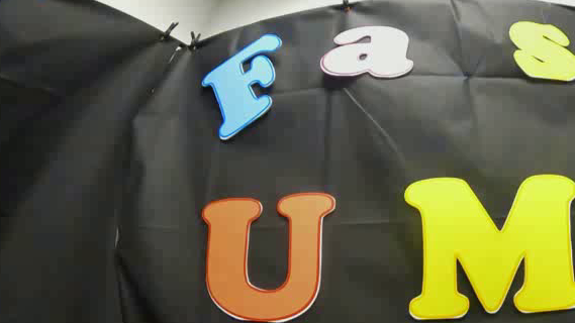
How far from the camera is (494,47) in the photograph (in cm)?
67.1

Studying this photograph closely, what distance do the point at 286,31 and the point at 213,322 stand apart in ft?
3.033

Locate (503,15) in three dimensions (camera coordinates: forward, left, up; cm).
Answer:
(71.3, -54.9, 54.8)

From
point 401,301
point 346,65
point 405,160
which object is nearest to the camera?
point 401,301

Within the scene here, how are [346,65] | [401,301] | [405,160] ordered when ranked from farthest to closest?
[346,65], [405,160], [401,301]

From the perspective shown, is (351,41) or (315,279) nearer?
(315,279)

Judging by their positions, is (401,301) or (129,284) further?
(129,284)

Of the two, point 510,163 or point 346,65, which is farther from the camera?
point 346,65

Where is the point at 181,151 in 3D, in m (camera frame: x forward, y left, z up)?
(0.822, 0.279, 0.043)

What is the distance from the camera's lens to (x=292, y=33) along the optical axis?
0.950 m

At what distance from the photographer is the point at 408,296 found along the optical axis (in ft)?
1.621

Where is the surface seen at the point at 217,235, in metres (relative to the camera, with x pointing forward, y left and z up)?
(0.683, 0.157, -0.172)

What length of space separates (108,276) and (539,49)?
4.082 feet

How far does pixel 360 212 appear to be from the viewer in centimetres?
60.1

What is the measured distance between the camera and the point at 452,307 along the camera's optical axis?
45.7cm

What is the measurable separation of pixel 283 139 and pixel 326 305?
0.425 m

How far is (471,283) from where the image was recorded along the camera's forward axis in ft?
1.517

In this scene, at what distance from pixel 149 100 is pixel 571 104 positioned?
118.4 centimetres

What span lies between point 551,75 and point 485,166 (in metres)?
0.355

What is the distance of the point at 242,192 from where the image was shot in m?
0.725

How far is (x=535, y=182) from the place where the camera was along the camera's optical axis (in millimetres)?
496

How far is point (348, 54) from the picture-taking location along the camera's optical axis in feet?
2.668

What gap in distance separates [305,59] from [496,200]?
63.4 centimetres
